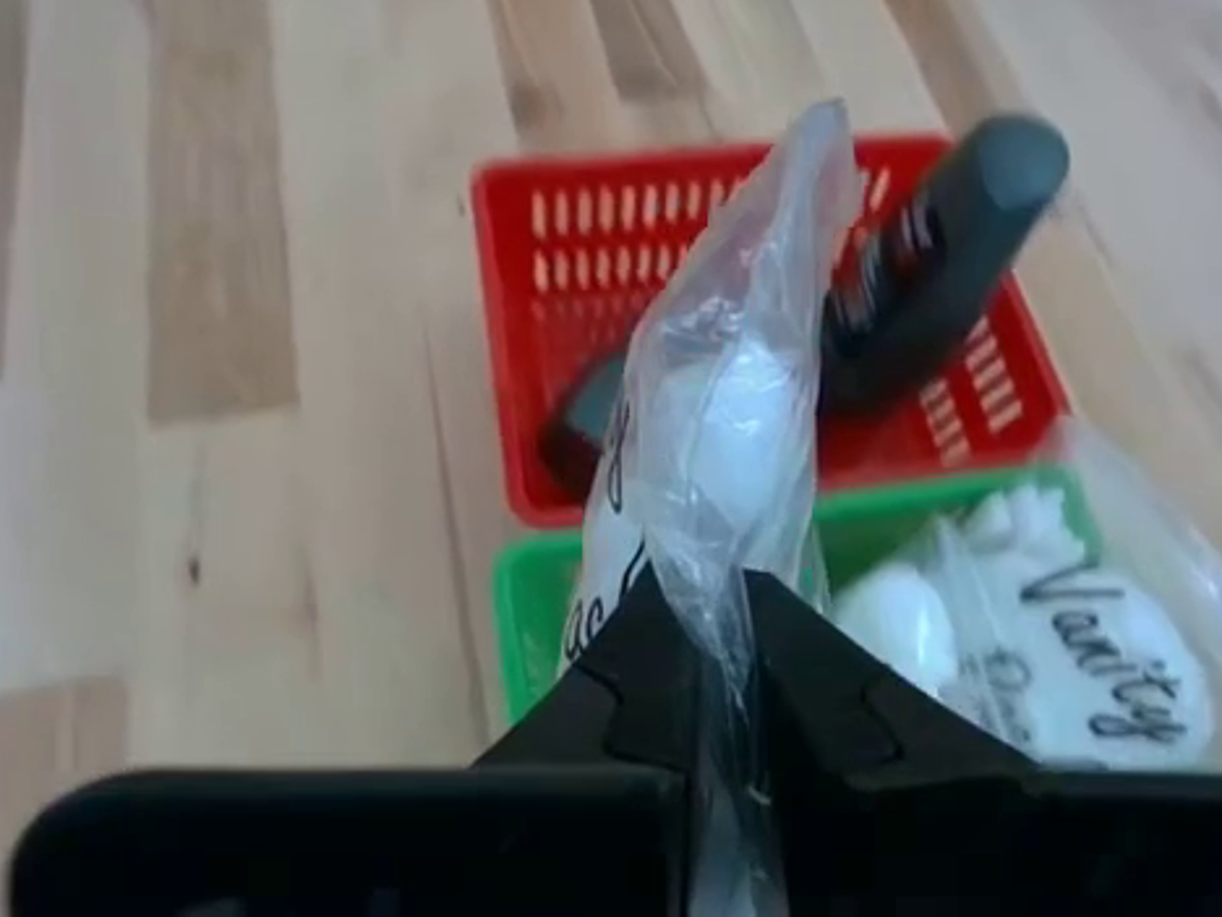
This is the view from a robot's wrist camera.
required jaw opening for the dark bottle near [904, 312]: 3 cm
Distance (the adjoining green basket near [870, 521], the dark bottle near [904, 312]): 6 cm
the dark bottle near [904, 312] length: 10 cm
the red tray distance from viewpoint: 27 cm
